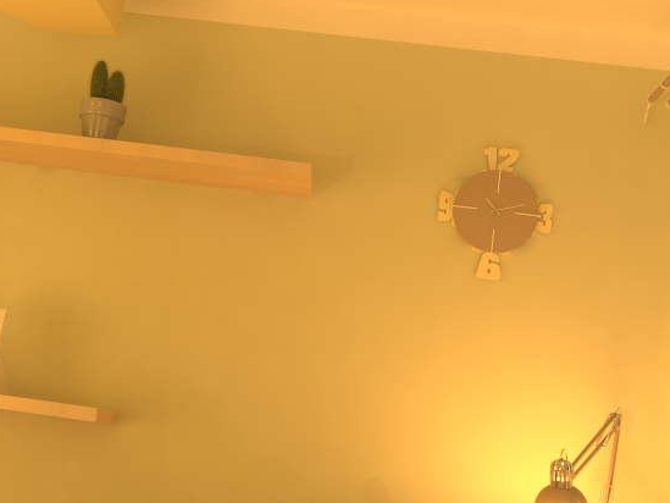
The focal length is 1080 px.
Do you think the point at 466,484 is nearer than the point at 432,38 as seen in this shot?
Yes

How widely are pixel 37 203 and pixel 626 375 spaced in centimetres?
196

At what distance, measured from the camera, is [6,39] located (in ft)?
11.9

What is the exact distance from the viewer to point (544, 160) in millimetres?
3538

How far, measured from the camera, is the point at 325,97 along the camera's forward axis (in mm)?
3575

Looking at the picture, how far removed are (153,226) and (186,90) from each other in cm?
47

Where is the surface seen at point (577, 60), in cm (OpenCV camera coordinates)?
(79, -62, 360)

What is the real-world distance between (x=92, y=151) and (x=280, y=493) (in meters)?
1.20

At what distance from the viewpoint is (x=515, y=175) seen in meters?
3.51

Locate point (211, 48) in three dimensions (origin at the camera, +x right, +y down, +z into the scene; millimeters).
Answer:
(-412, -679, 3607)

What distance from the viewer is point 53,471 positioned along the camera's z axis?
3.36m

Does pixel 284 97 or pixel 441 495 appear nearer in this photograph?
pixel 441 495

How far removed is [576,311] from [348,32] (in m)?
1.17

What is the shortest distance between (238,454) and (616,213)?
56.0 inches

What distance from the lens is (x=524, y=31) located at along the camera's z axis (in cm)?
361

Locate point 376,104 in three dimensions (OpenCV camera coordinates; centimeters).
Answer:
(13, -48, 357)

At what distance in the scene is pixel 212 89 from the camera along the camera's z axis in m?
3.58

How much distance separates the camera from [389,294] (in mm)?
3460

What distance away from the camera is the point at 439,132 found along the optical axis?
11.7ft

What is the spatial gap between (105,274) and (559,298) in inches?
57.1
